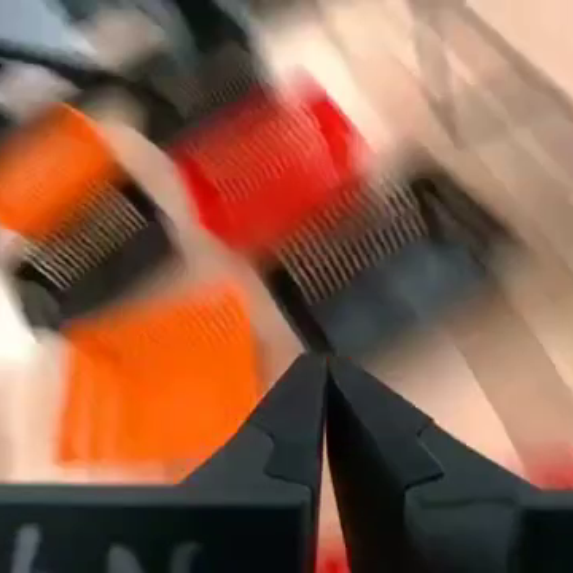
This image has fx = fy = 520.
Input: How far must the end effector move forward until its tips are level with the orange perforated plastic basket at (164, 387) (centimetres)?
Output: 27.5 cm
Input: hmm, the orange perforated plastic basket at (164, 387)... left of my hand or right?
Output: left
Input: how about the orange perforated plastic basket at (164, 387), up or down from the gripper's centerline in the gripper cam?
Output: down
